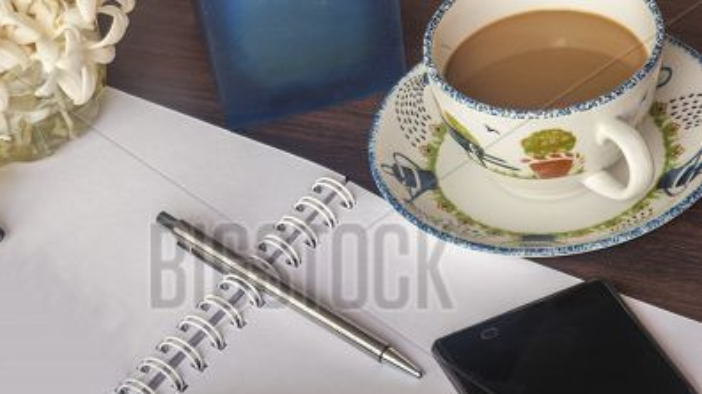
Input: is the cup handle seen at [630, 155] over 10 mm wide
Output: yes
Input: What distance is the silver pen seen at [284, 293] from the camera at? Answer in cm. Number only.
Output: 78.7
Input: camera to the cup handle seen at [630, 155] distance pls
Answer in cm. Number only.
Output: 74.9
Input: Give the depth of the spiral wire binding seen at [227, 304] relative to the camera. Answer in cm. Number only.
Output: 79.2
